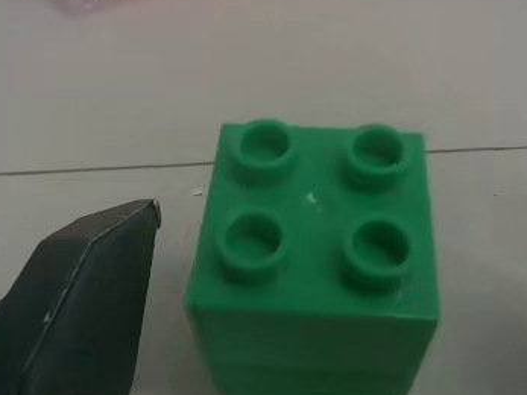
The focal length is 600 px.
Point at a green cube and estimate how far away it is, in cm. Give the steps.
Position in the image: (319, 265)
Edges: (195, 257), (436, 275)
Span in the image = √((436 - 195)² + (275 - 257)²) = 242 px
Real span ≈ 3.2 cm
Distance = focal length · real span / span in the image = 600 · 3.2 / 242 = 7.9 cm
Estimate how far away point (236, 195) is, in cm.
8.7
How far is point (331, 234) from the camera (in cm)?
8.2
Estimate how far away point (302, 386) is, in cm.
9.3
